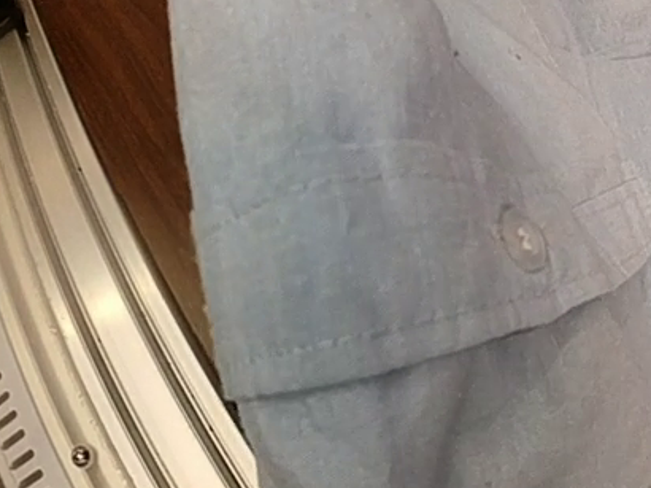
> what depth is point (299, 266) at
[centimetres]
7.2 cm.
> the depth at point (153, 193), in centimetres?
26.5 cm.
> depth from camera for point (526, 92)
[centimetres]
17.7 cm.
